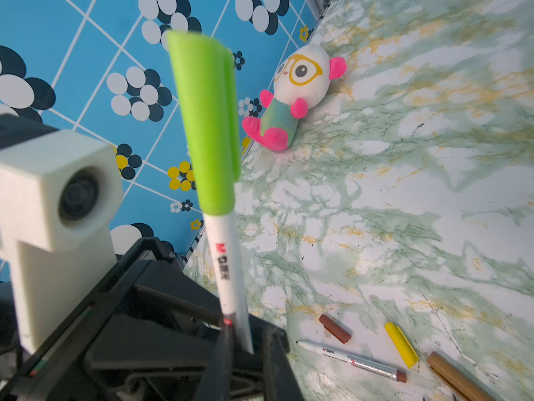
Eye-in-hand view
In the left-right direction, how far is the plush panda toy at (305, 72) from the fingers?
Answer:
right 10.9 cm
Looking at the image, is the white pen at (387, 371) situated on the gripper's left or right?
Answer:
right
how much left or right till im lined up with the light-green cap at (202, 62)
Answer:
left 0.8 cm
